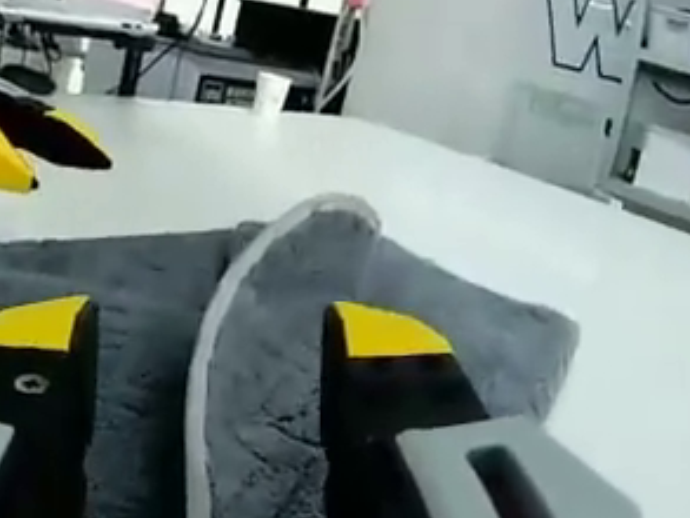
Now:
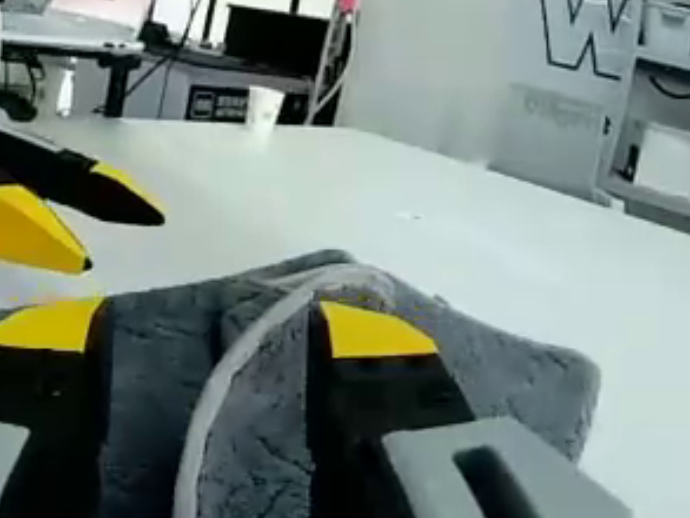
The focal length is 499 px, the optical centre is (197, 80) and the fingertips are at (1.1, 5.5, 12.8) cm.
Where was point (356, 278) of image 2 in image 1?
[341, 206]
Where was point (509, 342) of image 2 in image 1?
[490, 298]
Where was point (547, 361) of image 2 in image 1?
[526, 316]
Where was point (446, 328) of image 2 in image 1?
[431, 281]
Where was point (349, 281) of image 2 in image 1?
[334, 208]
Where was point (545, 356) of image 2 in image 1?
[524, 312]
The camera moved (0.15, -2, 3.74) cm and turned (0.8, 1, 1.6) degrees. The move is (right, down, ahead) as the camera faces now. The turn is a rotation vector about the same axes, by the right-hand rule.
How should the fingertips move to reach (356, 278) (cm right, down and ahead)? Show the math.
Same point in image 1: (341, 206)
Lens distortion: too large to triangulate
Depth by eye ≈ 17.4 cm
Right of the camera ≈ 6.1 cm
Down from the camera ≈ 7.7 cm
Offset = (right, down, depth) - fingertips = (6.1, 7.7, 17.4) - (1.1, 5.5, 12.8) = (5.0, 2.2, 4.6) cm
Between the fingers? no
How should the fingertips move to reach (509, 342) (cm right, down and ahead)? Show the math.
Same point in image 1: (490, 298)
Lens distortion: too large to triangulate
Depth by eye ≈ 25.0 cm
Right of the camera ≈ 20.9 cm
Down from the camera ≈ 17.6 cm
Offset = (right, down, depth) - fingertips = (20.9, 17.6, 25.0) - (1.1, 5.5, 12.8) = (19.8, 12.1, 12.2) cm
Between the fingers? no
